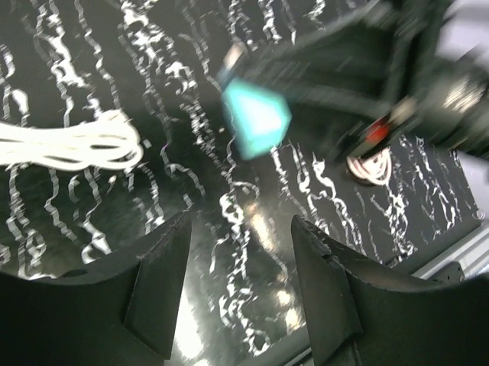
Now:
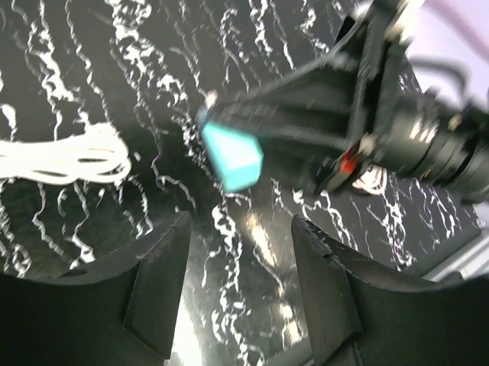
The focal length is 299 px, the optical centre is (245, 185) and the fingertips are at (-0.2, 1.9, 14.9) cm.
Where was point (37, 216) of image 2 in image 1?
[51, 202]
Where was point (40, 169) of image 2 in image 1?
[52, 155]
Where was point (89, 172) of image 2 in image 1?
[100, 159]
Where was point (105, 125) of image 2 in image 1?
[116, 112]
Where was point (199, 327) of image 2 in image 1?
[206, 312]
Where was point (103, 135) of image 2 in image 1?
[114, 122]
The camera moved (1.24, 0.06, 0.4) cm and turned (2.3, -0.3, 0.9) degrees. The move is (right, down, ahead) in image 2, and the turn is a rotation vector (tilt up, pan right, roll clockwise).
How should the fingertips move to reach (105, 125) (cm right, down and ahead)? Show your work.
Match in image 1: (116, 112)
Lens distortion: small
Corrected for the turn = (116, 112) rotated by (-2.3, 0.3, -0.9) degrees = (118, 127)
Shift in x = 118 − 105 = 13 px
Pixels from centre = 118 − 245 = -127 px
Depth = (focal length × move right − pixels from centre × move ahead) / shift = (299 × 1.24 − (-127) × 0.4) / 13 = (370.76 − (-50.8)) / 13 = 421.56 / 13 = 32.4 cm
Right of the camera = (x − centre x) × depth / focal length = (105 − 245) × 32.4 / 299 = -15.2 cm
Down from the camera = (y − centre y) × depth / focal length = (125 − 185) × 32.4 / 299 = -6.5 cm
Offset = (right, down, depth) − fingertips = (-15.2, -6.5, 32.4) − (-0.2, 1.9, 14.9) = (-15.0, -8.4, 17.5) cm
Is that point where the fingertips would close? no
